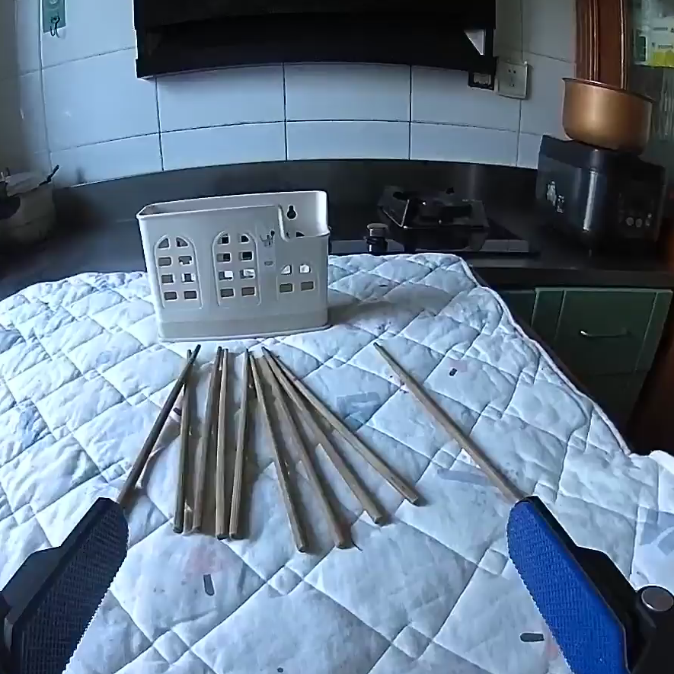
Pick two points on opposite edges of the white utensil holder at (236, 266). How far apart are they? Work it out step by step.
Real size ~ 18.6 cm
Edges: (148, 272), (327, 260)
Apparent size = sqrt((327 - 148)**2 + (272 - 260)**2) = 179 px
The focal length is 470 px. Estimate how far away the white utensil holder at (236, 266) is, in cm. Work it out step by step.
Distance = focal length * real size / apparent size = 470 * 18.6 / 179 = 48.8 cm
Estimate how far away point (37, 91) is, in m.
0.94
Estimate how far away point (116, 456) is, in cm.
33.9
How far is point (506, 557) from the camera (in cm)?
25.5
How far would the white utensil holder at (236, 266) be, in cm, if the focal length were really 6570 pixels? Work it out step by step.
Distance = focal length * real size / apparent size = 6570 * 18.6 / 179 = 682.7 cm
